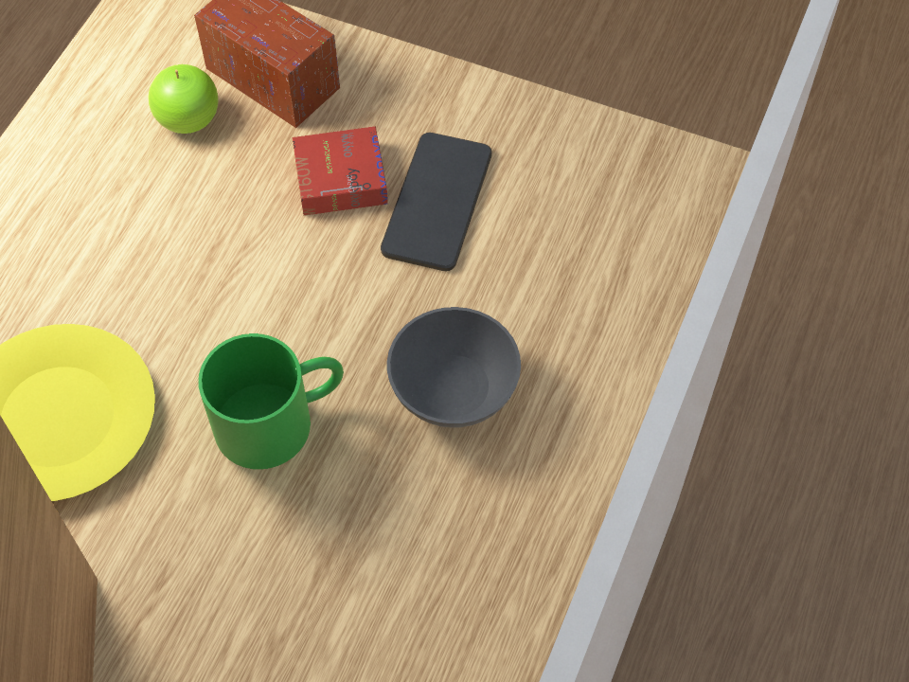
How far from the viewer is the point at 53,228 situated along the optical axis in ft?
4.458

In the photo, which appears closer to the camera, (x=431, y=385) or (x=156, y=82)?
(x=431, y=385)

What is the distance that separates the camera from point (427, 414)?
4.076ft

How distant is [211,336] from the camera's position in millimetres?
1298

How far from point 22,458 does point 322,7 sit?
71.28 inches

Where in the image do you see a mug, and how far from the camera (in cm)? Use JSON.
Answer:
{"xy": [258, 391], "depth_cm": 126.4}

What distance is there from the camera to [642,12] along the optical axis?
2635mm

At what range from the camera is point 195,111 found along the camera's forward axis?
1.375 m

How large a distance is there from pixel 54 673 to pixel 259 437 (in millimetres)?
257

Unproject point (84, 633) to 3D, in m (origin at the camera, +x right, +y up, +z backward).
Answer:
(-0.290, -0.229, -1.120)

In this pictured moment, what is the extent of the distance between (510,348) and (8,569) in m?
0.490

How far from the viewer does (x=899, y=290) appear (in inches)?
91.52

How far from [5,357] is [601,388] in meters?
0.532

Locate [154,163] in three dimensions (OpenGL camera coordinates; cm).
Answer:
(-29.4, 17.4, -139.8)

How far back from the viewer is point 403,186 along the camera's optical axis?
54.08 inches

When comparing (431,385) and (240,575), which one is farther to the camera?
(431,385)

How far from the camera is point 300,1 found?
2.651 meters

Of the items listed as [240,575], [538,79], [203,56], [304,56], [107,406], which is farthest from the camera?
[538,79]

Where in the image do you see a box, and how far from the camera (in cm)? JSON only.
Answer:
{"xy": [340, 170], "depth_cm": 135.9}
